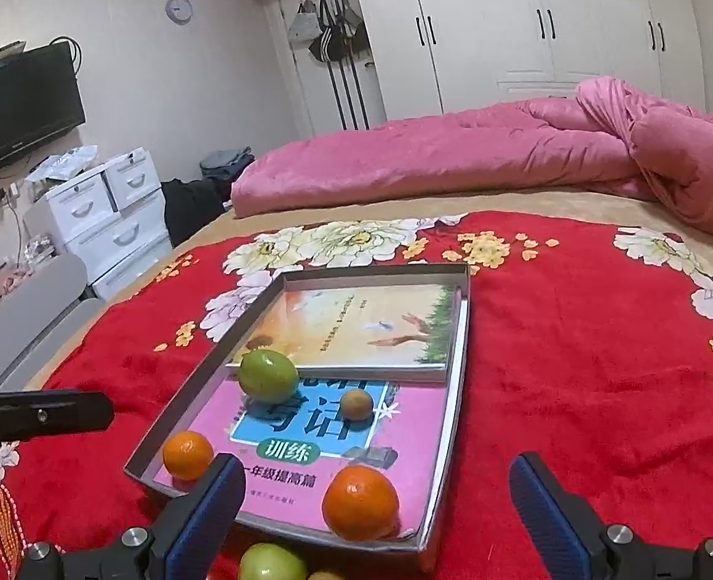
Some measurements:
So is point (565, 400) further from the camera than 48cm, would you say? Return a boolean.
False

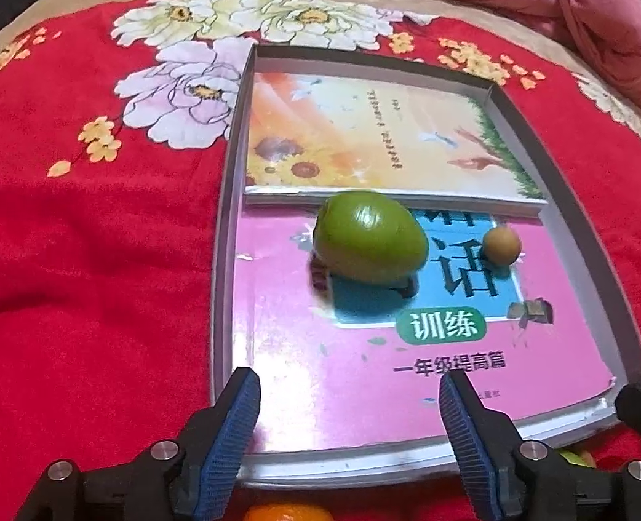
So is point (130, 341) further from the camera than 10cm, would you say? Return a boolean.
True

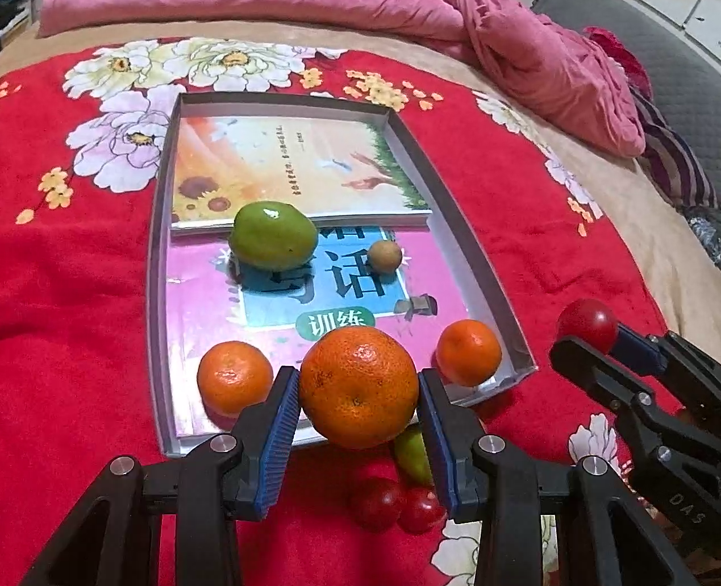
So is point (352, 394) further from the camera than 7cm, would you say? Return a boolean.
True

